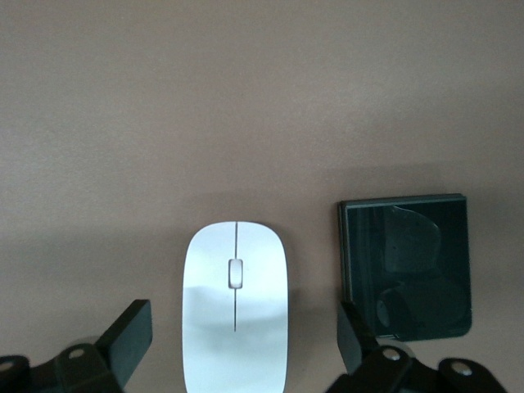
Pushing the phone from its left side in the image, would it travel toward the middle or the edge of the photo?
The edge.
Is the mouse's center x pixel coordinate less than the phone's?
Yes.
